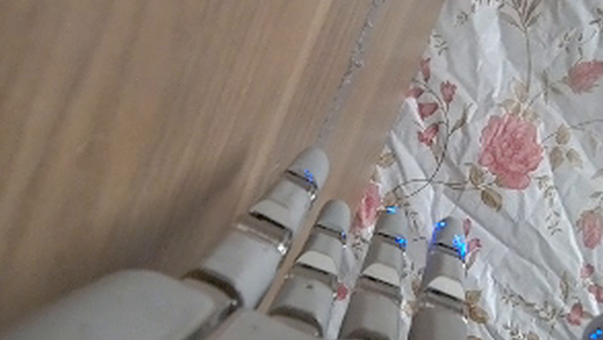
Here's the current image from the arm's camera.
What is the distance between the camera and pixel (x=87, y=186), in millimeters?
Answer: Roughly 135 millimeters.
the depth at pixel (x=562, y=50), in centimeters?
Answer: The depth is 49.9 centimeters.
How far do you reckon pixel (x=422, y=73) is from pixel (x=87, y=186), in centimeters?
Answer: Around 46.6 centimeters.
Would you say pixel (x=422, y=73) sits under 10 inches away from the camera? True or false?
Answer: False.
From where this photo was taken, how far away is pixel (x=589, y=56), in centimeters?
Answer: Pixel (x=589, y=56) sits about 48.7 centimeters away.
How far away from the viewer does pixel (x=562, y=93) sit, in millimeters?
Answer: Depth: 499 millimeters.
